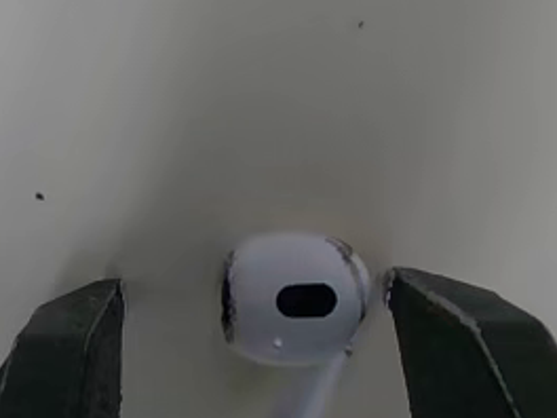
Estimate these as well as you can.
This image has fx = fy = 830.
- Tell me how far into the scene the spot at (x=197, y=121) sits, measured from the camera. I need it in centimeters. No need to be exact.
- Approximately 9 cm.
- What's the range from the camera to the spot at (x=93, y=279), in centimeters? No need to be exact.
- Its depth is about 10 cm.
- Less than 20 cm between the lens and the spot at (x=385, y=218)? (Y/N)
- Y
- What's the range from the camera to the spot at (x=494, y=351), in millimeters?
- Somewhere near 75 mm.
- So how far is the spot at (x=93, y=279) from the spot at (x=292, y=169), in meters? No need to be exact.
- About 0.03 m.
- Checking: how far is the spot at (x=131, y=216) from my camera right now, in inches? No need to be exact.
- Somewhere near 4 in.
